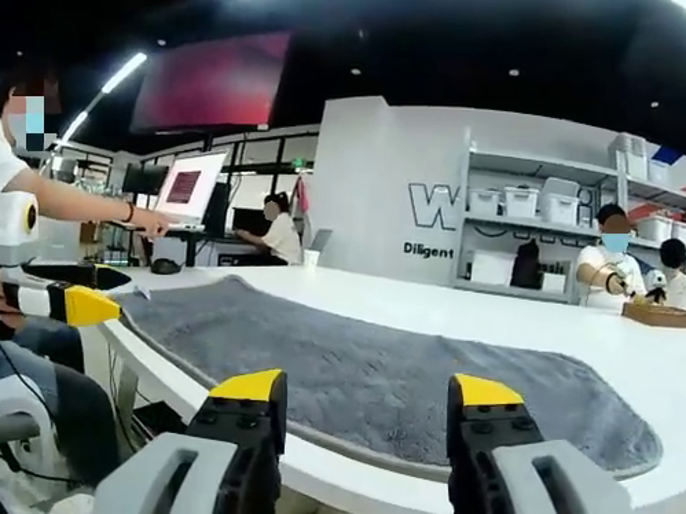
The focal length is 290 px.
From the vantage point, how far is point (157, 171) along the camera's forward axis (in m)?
2.666

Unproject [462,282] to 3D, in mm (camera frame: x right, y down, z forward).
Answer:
(974, 215, 2237)

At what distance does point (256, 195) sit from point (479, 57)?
12.054 feet

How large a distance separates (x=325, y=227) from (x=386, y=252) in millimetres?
723

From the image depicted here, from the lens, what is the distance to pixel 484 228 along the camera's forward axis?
8.767ft

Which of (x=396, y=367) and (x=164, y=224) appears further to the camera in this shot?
(x=164, y=224)

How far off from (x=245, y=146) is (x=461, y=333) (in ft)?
16.127

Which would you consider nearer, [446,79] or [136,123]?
[136,123]

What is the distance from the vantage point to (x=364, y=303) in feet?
2.356

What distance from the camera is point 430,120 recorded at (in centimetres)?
287.9

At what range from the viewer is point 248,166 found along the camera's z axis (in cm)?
450.4

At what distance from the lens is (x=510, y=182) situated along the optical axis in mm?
2490

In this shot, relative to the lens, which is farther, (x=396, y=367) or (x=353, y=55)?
(x=353, y=55)

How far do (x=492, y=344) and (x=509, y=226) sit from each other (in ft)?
8.252

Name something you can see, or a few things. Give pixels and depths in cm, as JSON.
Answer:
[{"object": "laptop", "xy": [184, 190], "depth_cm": 83.9}, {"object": "towel", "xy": [384, 375], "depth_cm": 29.4}]

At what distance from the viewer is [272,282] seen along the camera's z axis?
82.9 centimetres

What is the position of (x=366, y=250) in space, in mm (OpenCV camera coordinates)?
(245, -64, 3046)

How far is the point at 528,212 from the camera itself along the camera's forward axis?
77.01 inches
